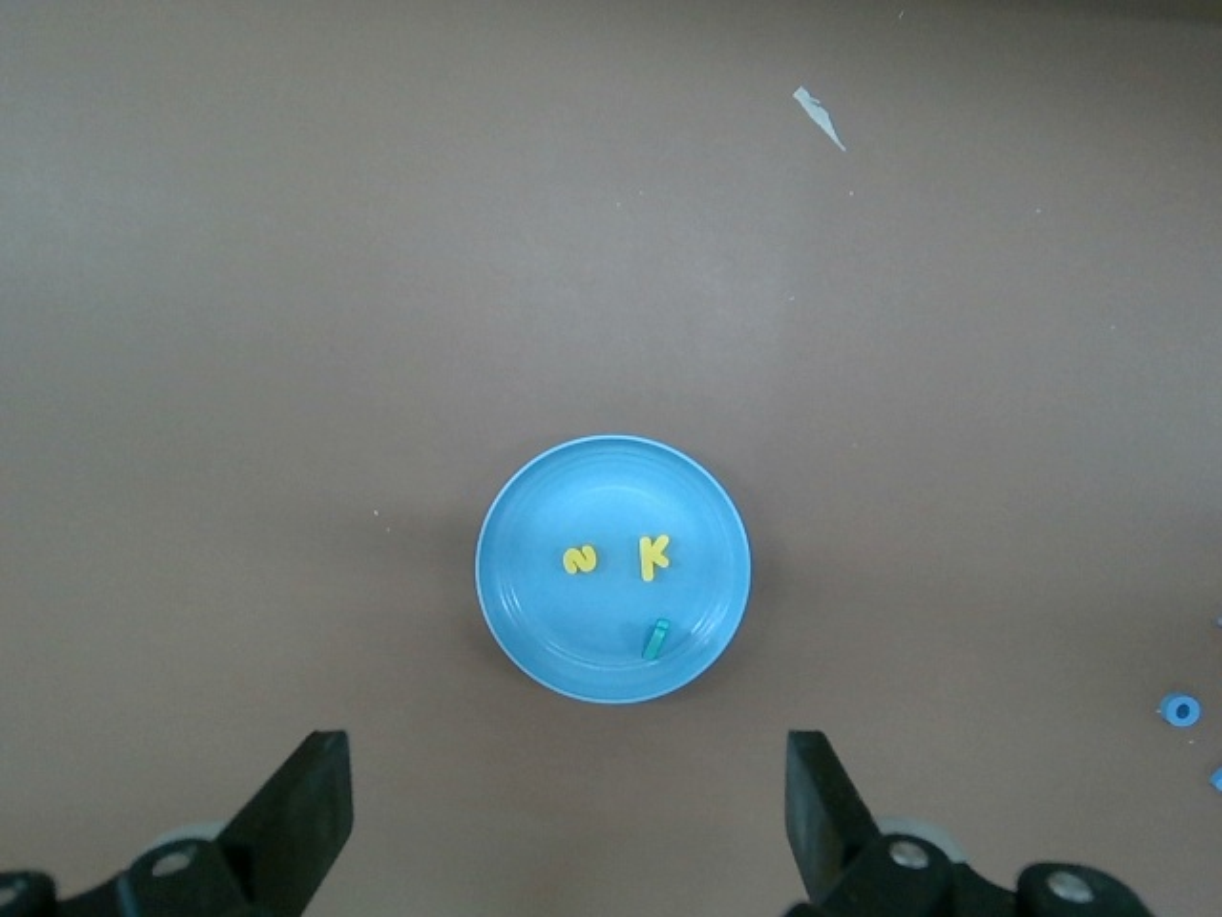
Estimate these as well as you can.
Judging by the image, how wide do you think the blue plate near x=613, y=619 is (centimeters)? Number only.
19.8
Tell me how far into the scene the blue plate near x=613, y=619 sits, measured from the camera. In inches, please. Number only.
22.0
